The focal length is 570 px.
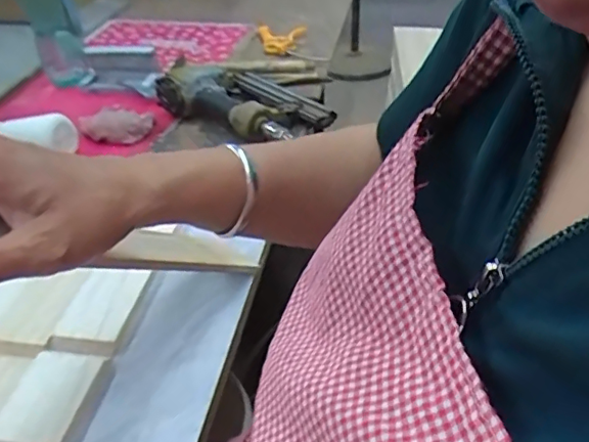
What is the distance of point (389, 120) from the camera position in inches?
15.72

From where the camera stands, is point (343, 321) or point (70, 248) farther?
point (70, 248)

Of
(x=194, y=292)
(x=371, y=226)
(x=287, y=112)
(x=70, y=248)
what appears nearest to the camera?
(x=371, y=226)

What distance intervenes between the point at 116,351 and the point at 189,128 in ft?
1.412

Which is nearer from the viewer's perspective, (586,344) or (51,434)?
(586,344)

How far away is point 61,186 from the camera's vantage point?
0.286m

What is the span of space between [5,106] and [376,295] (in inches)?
36.54

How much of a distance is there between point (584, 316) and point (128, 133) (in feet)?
2.396

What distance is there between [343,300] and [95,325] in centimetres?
33.0

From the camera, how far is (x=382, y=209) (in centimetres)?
22.6

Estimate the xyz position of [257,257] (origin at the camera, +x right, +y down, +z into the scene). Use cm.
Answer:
(-3.8, 3.7, 58.7)

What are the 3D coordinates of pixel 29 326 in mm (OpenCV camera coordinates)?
(-229, 91, 492)

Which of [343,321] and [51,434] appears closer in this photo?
[343,321]

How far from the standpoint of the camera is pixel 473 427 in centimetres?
15.0

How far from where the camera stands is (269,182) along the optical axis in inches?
14.60

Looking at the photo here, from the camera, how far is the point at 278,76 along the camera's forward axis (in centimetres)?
94.5

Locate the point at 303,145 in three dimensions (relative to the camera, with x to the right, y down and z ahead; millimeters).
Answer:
(6, -53, 402)

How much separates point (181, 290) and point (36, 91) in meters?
0.632

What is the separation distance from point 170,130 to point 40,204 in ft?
1.897

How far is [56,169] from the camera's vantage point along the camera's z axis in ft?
0.947

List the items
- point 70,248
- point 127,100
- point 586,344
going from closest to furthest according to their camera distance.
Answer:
point 586,344
point 70,248
point 127,100

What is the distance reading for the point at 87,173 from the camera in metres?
0.300

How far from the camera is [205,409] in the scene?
17.33 inches
